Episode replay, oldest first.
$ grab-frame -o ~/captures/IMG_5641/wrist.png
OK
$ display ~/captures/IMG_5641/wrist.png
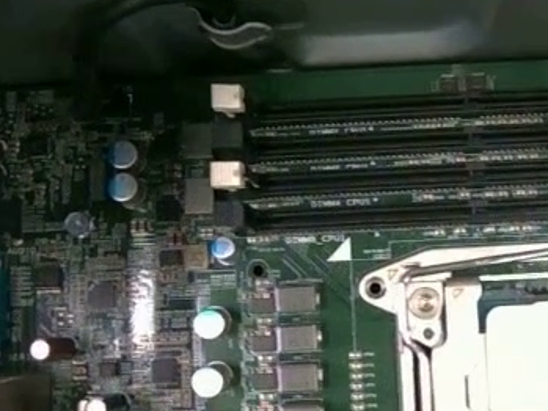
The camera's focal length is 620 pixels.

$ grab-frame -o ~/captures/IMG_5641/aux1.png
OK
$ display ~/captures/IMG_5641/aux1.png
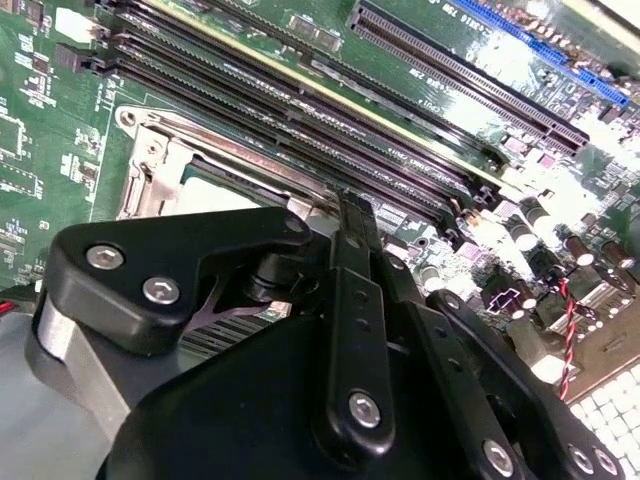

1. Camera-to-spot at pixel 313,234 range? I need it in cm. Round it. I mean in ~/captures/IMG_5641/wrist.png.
17
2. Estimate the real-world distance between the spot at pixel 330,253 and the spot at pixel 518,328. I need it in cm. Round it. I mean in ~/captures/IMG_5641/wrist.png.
5
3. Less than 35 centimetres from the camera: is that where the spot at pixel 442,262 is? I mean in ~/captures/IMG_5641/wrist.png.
yes
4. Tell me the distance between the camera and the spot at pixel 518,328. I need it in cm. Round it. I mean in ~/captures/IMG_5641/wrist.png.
15
